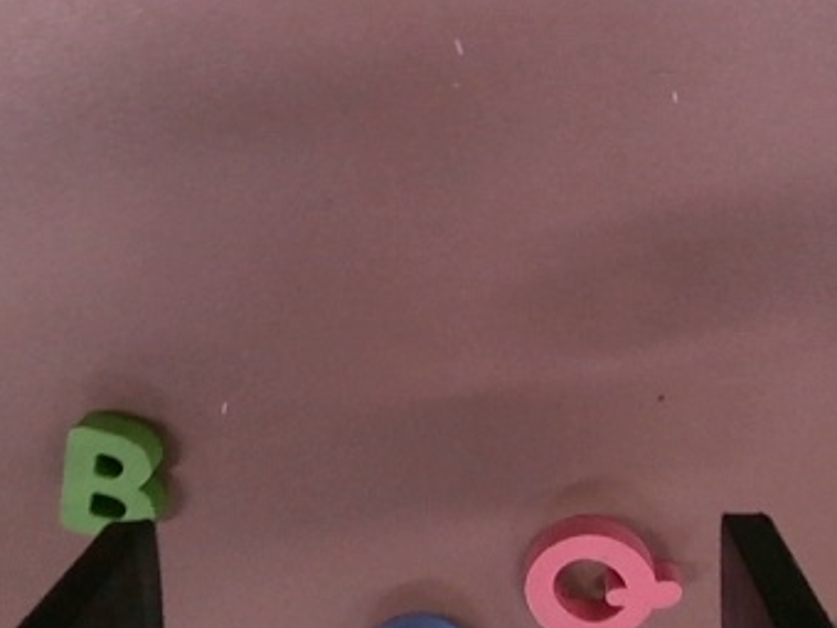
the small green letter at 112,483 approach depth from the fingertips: 0.075 metres
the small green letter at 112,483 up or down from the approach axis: down
